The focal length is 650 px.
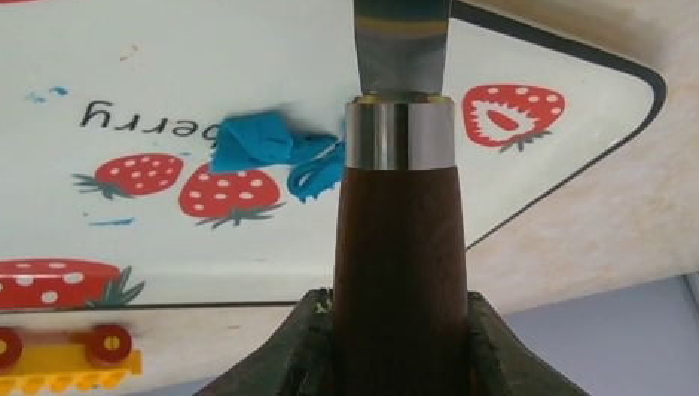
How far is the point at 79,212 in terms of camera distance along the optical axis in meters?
0.298

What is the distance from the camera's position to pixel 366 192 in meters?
0.106

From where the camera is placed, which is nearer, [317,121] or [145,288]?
[317,121]

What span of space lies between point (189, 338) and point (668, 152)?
0.365 meters

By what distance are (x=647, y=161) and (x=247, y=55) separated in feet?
0.859

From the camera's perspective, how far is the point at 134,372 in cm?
46.0

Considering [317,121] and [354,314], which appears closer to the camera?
[354,314]

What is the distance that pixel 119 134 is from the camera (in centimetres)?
25.1

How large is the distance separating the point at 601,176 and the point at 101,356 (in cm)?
33.8

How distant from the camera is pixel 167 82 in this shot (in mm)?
230

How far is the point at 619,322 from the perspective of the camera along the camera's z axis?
0.701 metres

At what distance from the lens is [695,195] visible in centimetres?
44.3

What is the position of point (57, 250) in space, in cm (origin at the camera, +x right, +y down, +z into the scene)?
(-14.1, 2.6, 32.7)

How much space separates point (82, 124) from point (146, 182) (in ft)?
0.158

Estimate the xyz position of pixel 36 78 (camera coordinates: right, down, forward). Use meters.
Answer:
(-0.099, -0.038, 0.216)

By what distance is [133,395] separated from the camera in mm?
657

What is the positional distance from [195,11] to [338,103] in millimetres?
73

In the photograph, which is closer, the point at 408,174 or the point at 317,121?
the point at 408,174

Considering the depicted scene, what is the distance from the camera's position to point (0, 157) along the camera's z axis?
250 mm

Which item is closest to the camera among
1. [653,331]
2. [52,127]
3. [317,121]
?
[52,127]

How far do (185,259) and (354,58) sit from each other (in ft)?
0.589

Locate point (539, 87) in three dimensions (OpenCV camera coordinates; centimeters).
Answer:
(8.3, -4.8, 27.3)

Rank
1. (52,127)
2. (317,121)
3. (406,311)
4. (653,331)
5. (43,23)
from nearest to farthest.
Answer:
(406,311) < (43,23) < (52,127) < (317,121) < (653,331)
